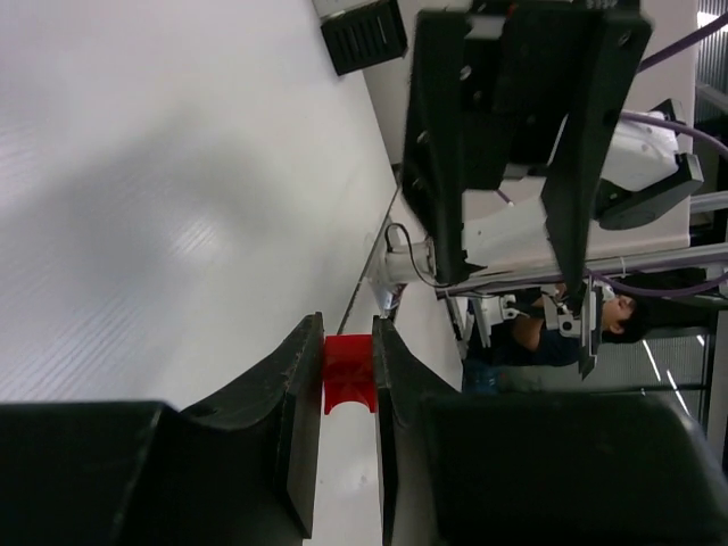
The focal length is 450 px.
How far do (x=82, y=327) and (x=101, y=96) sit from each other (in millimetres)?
150

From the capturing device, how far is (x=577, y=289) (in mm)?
215

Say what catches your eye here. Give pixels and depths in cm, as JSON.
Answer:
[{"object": "small red lego", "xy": [349, 369], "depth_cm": 13.9}]

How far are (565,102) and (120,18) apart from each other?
300 millimetres

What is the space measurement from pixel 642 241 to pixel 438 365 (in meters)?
0.51

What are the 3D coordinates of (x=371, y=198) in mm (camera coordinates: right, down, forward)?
(5, -128, 760)

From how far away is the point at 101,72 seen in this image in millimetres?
289

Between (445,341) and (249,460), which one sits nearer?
(249,460)

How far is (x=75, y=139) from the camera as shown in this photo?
0.27 m

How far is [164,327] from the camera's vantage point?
0.31 meters

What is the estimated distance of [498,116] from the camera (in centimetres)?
23.8

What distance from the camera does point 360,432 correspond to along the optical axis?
0.57m

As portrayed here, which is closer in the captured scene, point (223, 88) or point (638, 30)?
point (638, 30)

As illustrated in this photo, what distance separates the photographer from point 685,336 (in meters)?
3.78

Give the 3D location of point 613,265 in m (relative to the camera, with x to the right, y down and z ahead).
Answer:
(0.531, -0.017, 0.957)

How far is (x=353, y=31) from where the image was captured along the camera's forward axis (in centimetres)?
65.3

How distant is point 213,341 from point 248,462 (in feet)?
1.01

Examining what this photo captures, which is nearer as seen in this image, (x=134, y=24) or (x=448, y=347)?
(x=134, y=24)
